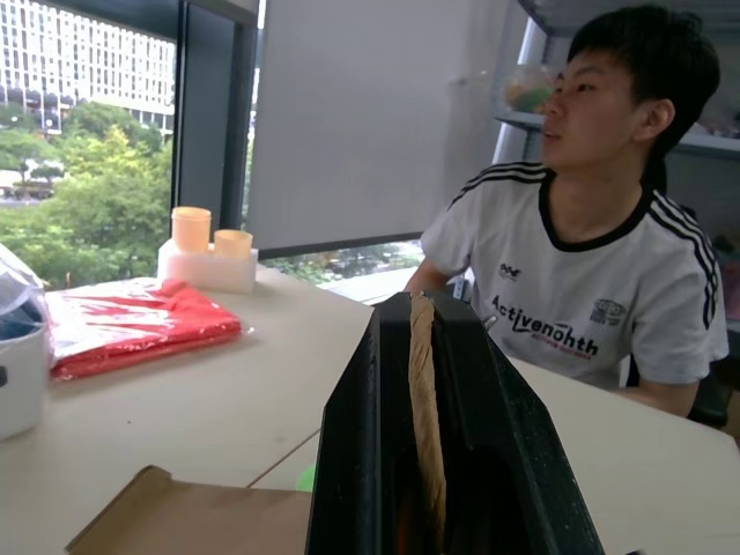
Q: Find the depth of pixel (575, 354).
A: Somewhere near 79 centimetres.
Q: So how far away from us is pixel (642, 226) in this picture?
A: I'd estimate 71 centimetres.
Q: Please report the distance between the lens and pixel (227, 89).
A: Close to 86 centimetres.
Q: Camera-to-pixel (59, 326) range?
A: Close to 49 centimetres.
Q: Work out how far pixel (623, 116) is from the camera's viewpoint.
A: It's roughly 64 centimetres from the lens.
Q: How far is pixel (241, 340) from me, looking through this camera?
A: About 59 centimetres.
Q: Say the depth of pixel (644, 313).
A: Depth: 71 centimetres.
